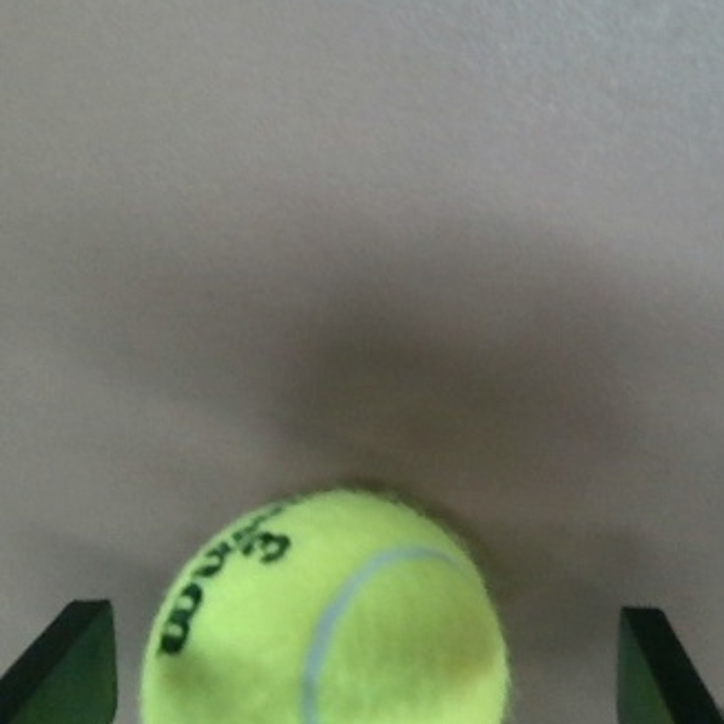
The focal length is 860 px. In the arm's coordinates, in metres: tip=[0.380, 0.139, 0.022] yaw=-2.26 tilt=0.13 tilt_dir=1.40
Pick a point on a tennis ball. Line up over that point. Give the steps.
Tennis ball: at (326, 667)
Spot straight below the gripper: (374, 627)
Error right in the image ≈ -0.002 m
Error up in the image ≈ 0.012 m, ignoring height (the point only appears below the landing spot because of the viewpoint)
Image right, in the arm's axes = (cos(yaw), sin(yaw)) = (cos(-2.26), sin(-2.26)) = (-0.636, -0.772)
Image up, in the arm's axes = (-sin(yaw), cos(yaw)) = (0.772, -0.636)
Move = error right * image right + error up * image up = -0.002 * (-0.636, -0.772) + 0.012 * (0.772, -0.636) = (0.011, -0.006) m
Goal = tip + move = (0.380, 0.139) + (0.011, -0.006) = (0.391, 0.133) m
Length of the move = sqrt(0.011^2 + (-0.006)^2) = 0.013 m
Lined up before the move (within 0.02 m)? 0.013 < 0.02, so yes
